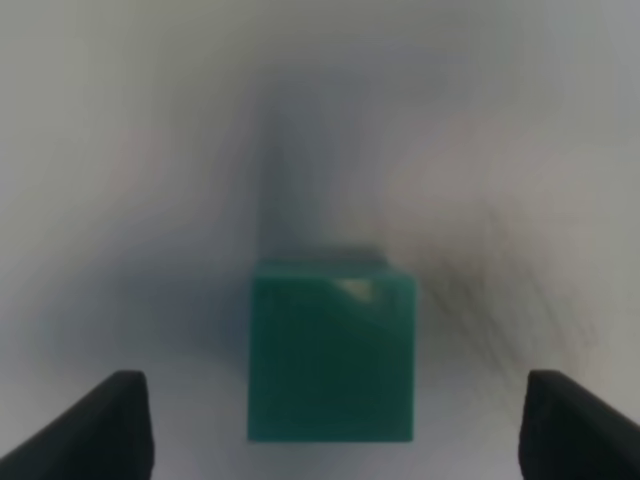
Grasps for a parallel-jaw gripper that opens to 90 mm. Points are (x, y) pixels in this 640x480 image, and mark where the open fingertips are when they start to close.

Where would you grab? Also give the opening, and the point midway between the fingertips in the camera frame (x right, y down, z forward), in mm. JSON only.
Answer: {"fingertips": [[211, 332], [429, 337]], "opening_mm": 62, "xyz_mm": [-1, 26, 173]}

